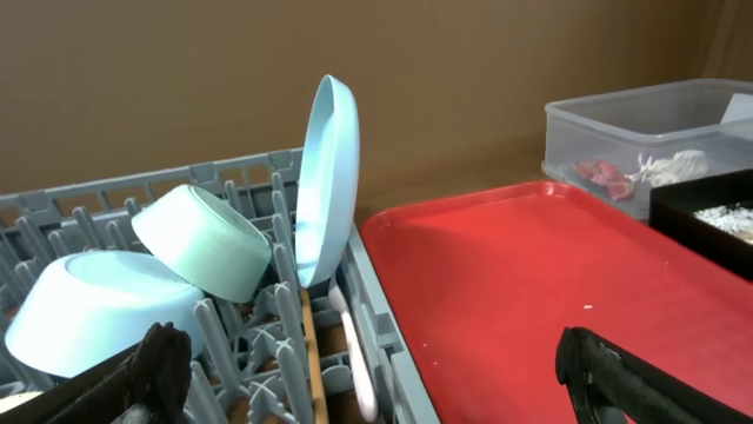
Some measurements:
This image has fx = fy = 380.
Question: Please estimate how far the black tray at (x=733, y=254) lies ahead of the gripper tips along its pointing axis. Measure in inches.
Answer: The approach-axis offset between the TCP and the black tray at (x=733, y=254) is 8.7 inches.

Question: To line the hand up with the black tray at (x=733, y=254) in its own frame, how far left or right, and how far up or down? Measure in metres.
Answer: Aligning the claw with the black tray at (x=733, y=254) in the gripper's own frame takes 0.323 metres to the right and 0.113 metres down.

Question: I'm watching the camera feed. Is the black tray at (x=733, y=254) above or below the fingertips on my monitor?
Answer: The black tray at (x=733, y=254) appears above the fingertips in the photo.

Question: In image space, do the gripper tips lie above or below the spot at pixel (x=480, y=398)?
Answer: In the shot, the gripper tips are above the spot at pixel (x=480, y=398).

